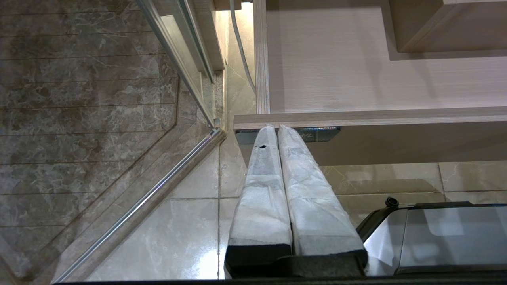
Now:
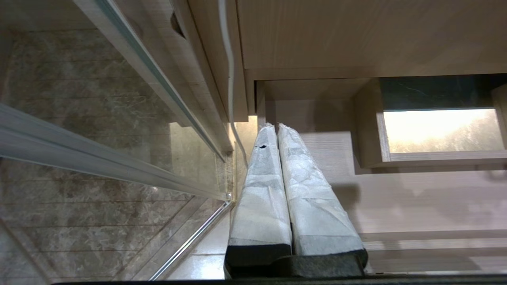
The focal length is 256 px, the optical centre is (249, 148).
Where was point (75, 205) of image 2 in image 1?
[22, 139]
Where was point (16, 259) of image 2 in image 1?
out of view
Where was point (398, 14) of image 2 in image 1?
out of view
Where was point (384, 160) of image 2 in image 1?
[444, 3]
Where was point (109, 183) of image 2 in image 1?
[67, 111]
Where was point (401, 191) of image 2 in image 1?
[455, 82]
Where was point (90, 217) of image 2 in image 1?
[40, 152]
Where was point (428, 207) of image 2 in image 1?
[497, 102]
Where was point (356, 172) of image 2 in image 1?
[391, 58]
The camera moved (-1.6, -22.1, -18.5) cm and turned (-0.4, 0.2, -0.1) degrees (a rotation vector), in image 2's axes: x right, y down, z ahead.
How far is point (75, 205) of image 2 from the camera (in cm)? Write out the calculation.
Match in image 1: (22, 139)
Lens distortion: small
Without the rotation = (22, 139) rotated by (0.4, -0.2, 0.1) degrees = (20, 137)
Parallax in y = 137 − 205 = -68 px
Pixels from centre = 137 − 148 = -11 px
Depth = (focal length × move down − pixels from centre × move ahead) / parallax = (256 × (-22.1) − (-11) × (-18.5)) / (-68) = (-5657.6 − 203.5) / (-68) = -5861.1 / (-68) = 86.2 cm
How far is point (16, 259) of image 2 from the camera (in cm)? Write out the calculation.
Match in image 1: out of view, so can't triangulate
Estimated depth ≈ 82.5 cm
